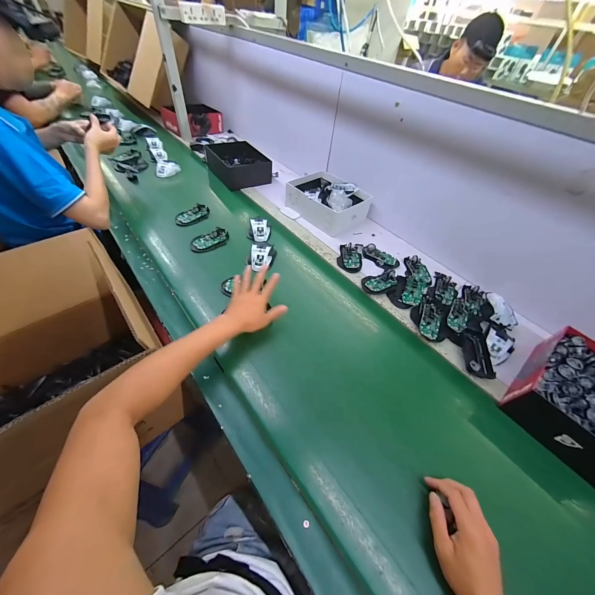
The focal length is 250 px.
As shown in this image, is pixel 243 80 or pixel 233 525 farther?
pixel 243 80

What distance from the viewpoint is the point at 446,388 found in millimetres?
521

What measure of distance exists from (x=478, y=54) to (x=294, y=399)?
172.5 cm

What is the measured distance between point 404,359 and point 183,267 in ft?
1.96

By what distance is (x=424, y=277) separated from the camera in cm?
71.5

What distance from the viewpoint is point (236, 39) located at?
1.08 m

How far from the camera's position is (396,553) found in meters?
0.48

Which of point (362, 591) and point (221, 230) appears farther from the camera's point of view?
point (221, 230)

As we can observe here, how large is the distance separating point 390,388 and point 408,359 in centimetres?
7.5

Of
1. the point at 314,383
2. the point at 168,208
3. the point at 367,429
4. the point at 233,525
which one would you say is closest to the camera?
the point at 233,525

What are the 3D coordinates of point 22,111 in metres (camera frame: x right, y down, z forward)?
(-1.208, -0.820, 1.110)

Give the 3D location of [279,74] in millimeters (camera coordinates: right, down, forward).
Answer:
(-82, -1002, 1134)

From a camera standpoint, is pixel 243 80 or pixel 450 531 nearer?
pixel 450 531

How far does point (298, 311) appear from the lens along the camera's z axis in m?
0.64

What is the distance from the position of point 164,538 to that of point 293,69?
74.47 inches

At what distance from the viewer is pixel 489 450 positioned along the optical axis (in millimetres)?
476

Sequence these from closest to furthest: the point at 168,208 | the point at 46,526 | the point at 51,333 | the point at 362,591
the point at 46,526 → the point at 362,591 → the point at 51,333 → the point at 168,208

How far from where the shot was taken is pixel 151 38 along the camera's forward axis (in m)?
1.18

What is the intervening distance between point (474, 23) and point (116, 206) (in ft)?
5.73

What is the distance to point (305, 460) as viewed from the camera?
61.9 centimetres

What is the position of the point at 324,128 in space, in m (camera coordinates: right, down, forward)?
(0.127, -0.804, 1.203)

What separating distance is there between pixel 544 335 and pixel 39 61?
3043mm

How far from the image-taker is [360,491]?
0.55m
